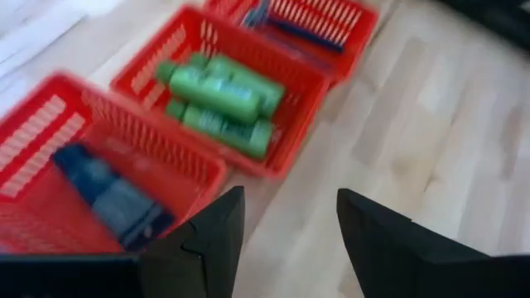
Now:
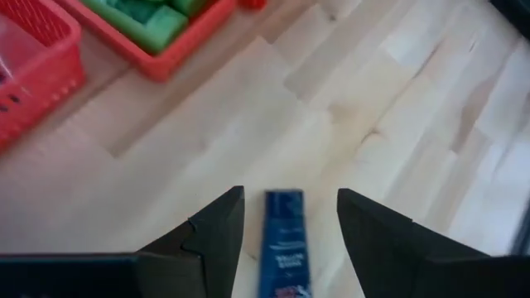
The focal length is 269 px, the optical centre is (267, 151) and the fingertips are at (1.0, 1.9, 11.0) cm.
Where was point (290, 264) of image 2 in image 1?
out of view
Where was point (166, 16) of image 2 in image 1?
[261, 129]
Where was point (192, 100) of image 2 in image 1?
[286, 187]
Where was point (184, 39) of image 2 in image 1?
[286, 148]
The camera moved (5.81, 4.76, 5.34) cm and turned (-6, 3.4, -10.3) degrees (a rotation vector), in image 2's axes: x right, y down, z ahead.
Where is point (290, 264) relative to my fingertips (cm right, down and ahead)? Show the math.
In image 1: out of view, so can't triangulate
Depth ~ 18.5 cm
Right of the camera = (x - centre x) * depth / focal length = (290 - 267) * 18.5 / 269 = 1.6 cm
Down from the camera = (y - centre y) * depth / focal length = (264 - 151) * 18.5 / 269 = 7.8 cm
Offset = (right, down, depth) - fingertips = (1.6, 7.8, 18.5) - (1.0, 1.9, 11.0) = (0.6, 5.9, 7.5) cm
Between the fingers? no
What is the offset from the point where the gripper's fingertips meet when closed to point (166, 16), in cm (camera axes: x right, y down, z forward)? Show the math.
In image 1: (261, 129)
Lens distortion: small
Without the rotation = (261, 129) rotated by (6, -3.4, 10.3) degrees = (252, 98)
Shift in x = 252 - 166 = 86 px
Pixels from centre = 252 - 267 = -15 px
Depth = (focal length * move right - pixels from centre * move ahead) / shift = (269 * 5.81 - (-15) * 5.34) / 86 = (1562.89 - (-80.1)) / 86 = 1642.99 / 86 = 19.1 cm
Right of the camera ~ -7.3 cm
Down from the camera ~ -9.7 cm
Offset = (right, down, depth) - fingertips = (-7.3, -9.7, 19.1) - (1.0, 1.9, 11.0) = (-8.3, -11.6, 8.1) cm
Between the fingers? no
